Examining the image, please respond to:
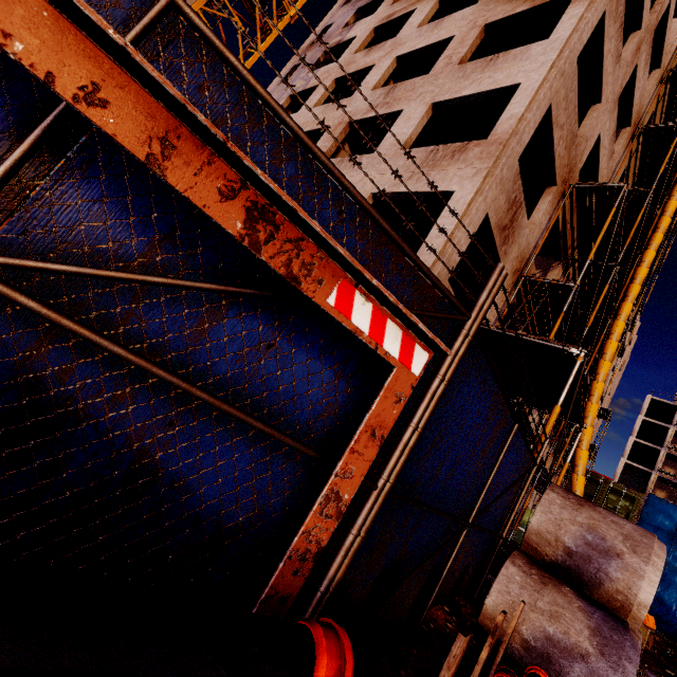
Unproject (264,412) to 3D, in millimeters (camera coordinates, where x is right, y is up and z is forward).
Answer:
(-336, -336, 1548)

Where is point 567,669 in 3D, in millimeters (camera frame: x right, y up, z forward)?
(2241, -3235, 3312)

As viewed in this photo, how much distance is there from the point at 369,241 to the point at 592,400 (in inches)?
639

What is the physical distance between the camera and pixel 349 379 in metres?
1.78

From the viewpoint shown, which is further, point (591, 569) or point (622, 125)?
point (622, 125)

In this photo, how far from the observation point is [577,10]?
969 cm

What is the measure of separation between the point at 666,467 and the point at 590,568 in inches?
2907

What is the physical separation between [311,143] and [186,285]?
0.80 metres

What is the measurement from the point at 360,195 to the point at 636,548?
5181 millimetres

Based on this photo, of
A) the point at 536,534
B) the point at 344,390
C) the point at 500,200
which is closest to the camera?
the point at 344,390

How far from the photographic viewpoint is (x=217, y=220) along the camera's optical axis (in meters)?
1.06

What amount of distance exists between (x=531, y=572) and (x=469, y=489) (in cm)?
188

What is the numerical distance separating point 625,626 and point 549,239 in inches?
560

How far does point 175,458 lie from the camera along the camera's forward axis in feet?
4.63

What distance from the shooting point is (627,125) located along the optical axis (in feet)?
51.9

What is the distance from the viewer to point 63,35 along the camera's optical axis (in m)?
0.84

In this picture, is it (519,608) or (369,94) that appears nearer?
(519,608)

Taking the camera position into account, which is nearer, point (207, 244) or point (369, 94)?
point (207, 244)

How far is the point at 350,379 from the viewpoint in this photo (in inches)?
70.3

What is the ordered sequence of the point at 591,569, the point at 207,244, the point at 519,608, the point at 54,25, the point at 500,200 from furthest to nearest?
the point at 500,200
the point at 591,569
the point at 519,608
the point at 207,244
the point at 54,25

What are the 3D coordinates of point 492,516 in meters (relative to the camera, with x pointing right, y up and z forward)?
(1.88, -2.17, 4.13)

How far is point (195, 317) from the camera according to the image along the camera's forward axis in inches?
54.7

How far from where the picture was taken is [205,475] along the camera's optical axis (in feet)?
4.85
